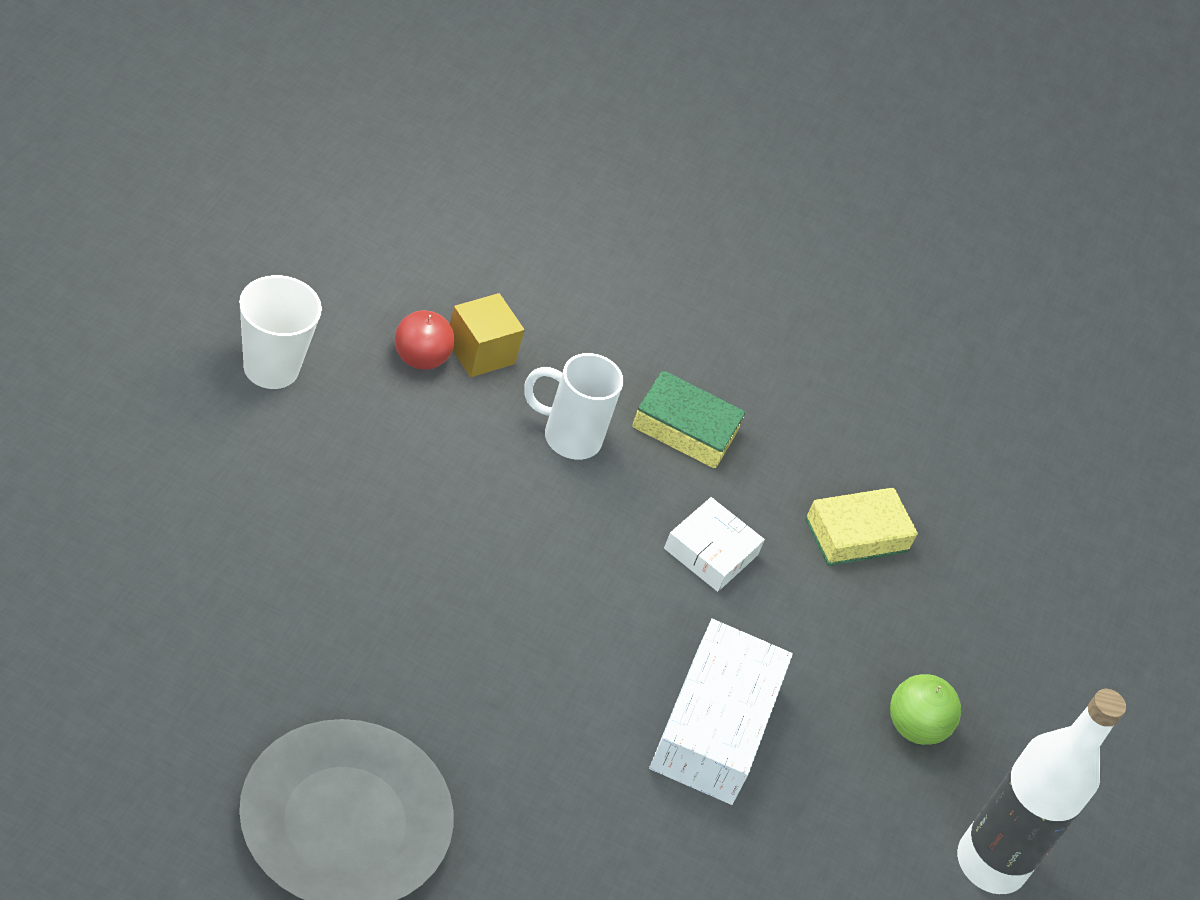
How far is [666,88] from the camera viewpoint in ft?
9.163

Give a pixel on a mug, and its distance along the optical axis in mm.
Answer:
[578, 404], 2287 mm

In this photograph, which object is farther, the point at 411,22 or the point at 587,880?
the point at 411,22

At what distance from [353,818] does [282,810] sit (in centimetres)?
6.8

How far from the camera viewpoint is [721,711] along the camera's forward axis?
210.8cm

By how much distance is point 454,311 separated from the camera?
7.819 feet

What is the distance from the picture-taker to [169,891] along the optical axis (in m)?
1.926

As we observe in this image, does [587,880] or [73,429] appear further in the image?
[73,429]

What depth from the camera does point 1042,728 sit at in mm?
2260

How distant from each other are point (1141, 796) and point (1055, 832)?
248 mm

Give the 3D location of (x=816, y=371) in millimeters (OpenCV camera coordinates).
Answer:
(259, -94, 2523)

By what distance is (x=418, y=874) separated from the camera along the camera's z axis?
1.972m

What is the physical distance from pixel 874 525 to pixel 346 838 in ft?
2.315

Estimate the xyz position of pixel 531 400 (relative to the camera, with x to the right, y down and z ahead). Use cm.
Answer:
(-7.6, -5.5, 234.7)

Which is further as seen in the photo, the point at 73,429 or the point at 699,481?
the point at 699,481

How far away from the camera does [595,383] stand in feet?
7.706

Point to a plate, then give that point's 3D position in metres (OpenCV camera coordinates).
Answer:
(346, 812), at (-0.242, 0.346, 2.011)

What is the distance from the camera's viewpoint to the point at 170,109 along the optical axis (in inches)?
101.01

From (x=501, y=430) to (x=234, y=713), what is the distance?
1.572ft
